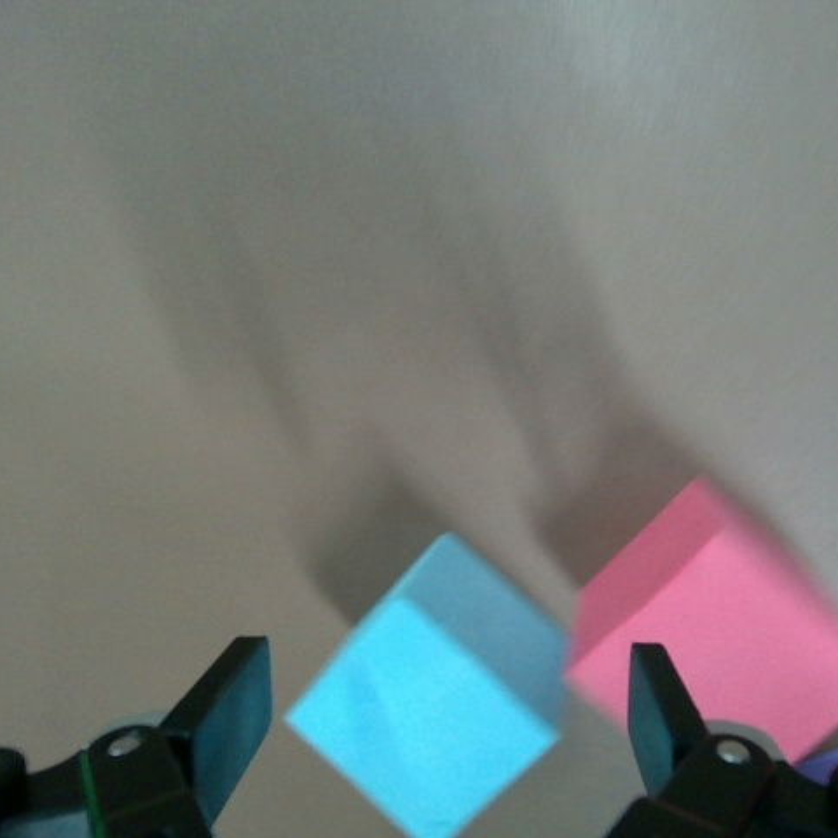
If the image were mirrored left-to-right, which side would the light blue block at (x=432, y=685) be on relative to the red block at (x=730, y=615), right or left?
right

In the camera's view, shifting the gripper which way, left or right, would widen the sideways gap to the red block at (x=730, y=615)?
left

